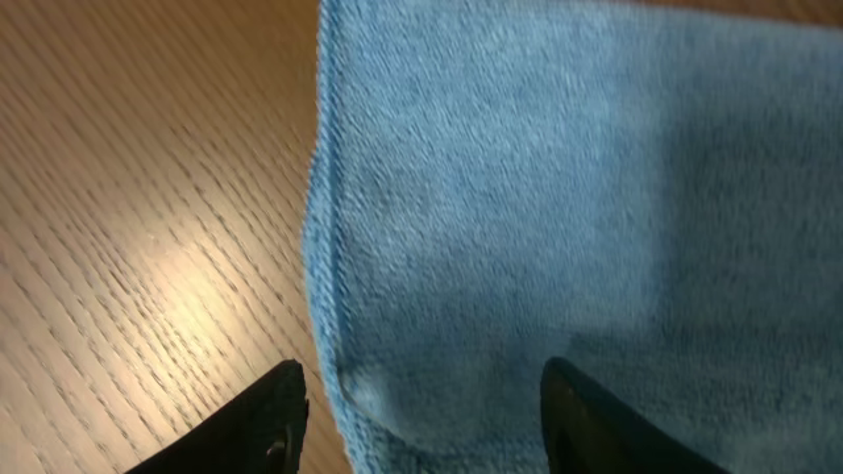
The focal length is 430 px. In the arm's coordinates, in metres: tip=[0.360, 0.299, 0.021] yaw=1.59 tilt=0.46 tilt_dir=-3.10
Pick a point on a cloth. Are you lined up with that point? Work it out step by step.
Cloth: pixel (574, 199)
Spot straight below the gripper: (418, 362)
Error right in the picture ~ 0.044 m
Error up in the picture ~ 0.046 m
Picture right, in the arm's axes = (cos(yaw), sin(yaw)) = (cos(1.59), sin(1.59)) = (-0.019, 1.000)
Picture up, in the arm's axes = (-sin(yaw), cos(yaw)) = (-1.000, -0.019)
Move = error right * picture right + error up * picture up = 0.044 * (-0.019, 1.000) + 0.046 * (-1.000, -0.019) = (-0.047, 0.043) m
Target = tip + move = (0.360, 0.299) + (-0.047, 0.043) = (0.313, 0.342) m
Length of the move = sqrt((-0.047)**2 + 0.043**2) = 0.064 m
Lined up (within 0.02 m)? 0.064 >= 0.02, so no
